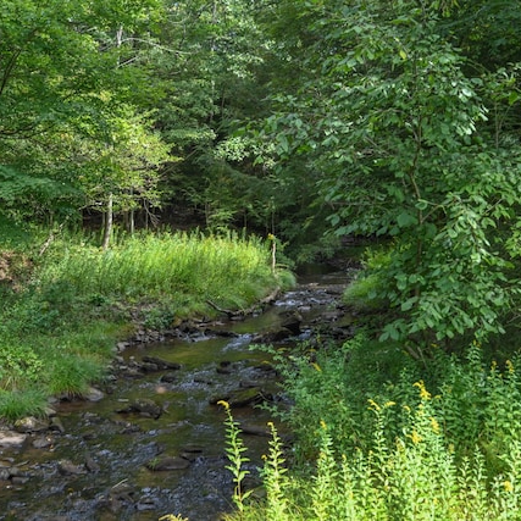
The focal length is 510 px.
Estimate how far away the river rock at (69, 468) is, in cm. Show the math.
Endpoints: (57, 466), (84, 468)
True span ~ 30.7 cm
Span in pixels = sqrt((84 - 57)**2 + (468 - 466)**2) = 27 px
Depth = focal length * true span / span in pixels = 510 * 30.7 / 27 = 579.9 cm
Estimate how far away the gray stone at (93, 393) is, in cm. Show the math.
Endpoints: (85, 389), (102, 399)
True span ~ 31.3 cm
Span in pixels = sqrt((102 - 85)**2 + (399 - 389)**2) = 20 px
Depth = focal length * true span / span in pixels = 510 * 31.3 / 20 = 798.1 cm
